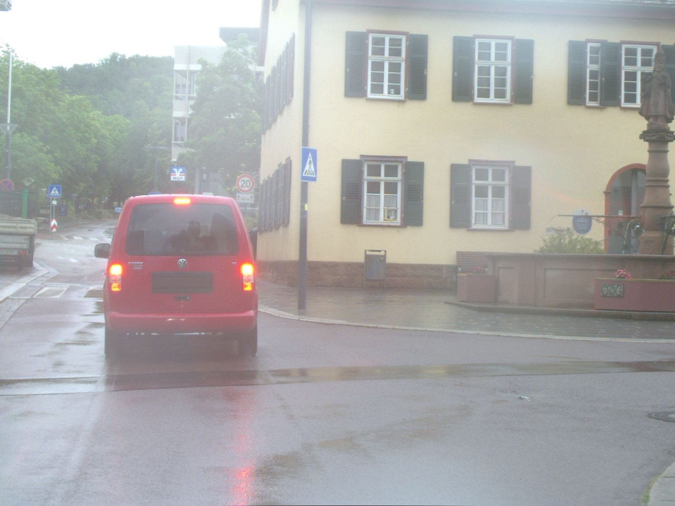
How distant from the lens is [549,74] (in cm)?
3534

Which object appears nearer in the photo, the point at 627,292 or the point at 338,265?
the point at 627,292

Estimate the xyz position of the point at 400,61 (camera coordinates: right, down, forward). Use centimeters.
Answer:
(154, -461, 3499)

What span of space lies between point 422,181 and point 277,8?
12.1m

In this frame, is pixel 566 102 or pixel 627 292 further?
pixel 566 102

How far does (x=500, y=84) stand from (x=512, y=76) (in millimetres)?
3578

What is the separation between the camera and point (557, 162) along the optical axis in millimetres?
35348

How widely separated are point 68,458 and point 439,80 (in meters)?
26.5

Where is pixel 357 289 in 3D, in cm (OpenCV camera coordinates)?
(48, 86, 3467)

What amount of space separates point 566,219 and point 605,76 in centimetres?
704

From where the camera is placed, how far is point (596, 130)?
116ft

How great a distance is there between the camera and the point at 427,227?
115ft

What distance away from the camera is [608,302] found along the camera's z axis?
23818 mm

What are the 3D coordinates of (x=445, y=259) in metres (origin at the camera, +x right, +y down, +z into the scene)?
(2.60, 0.16, 34.93)

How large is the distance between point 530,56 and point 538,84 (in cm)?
72

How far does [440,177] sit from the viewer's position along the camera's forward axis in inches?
1379

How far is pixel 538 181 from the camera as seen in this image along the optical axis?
35.2 m

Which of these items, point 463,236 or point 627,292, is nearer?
point 627,292

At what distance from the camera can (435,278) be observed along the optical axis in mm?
34852

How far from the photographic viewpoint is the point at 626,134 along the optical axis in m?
35.6

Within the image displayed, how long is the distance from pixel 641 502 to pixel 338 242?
2656 centimetres
